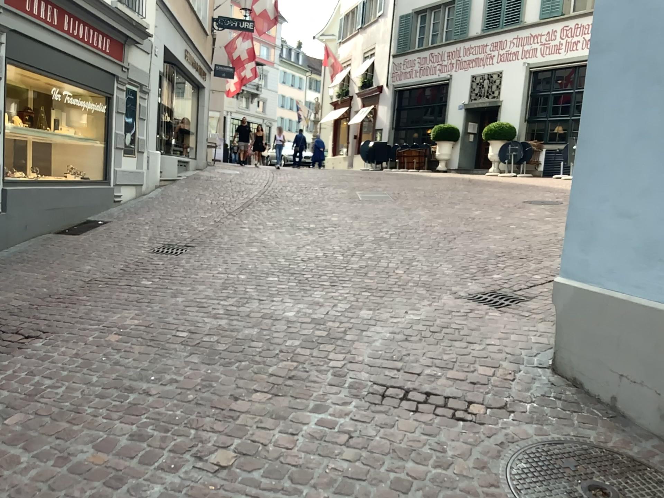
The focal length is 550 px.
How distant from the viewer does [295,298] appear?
4.55 meters

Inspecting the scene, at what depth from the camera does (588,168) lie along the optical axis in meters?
2.99

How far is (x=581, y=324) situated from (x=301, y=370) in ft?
5.09

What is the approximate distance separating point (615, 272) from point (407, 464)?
4.93 feet

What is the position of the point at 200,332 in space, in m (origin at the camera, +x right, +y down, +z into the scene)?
(-0.87, 0.56, 3.77)

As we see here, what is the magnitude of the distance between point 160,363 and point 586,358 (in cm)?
238

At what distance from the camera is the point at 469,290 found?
481cm

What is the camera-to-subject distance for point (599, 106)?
2930 mm

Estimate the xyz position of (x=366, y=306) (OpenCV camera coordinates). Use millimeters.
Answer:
(306, 445, 4328)

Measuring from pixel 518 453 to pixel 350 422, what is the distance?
75cm

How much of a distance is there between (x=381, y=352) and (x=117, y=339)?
1740 millimetres

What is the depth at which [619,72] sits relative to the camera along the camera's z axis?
9.27 ft

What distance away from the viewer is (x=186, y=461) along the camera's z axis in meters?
2.28

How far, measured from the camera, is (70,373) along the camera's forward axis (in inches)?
123

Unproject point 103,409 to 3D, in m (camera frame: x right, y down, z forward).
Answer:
(-1.09, 0.79, 2.71)

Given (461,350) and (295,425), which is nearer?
(295,425)

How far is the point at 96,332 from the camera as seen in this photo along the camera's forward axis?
380cm

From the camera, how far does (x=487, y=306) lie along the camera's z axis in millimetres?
4383

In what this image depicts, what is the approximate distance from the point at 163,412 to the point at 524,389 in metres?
1.86
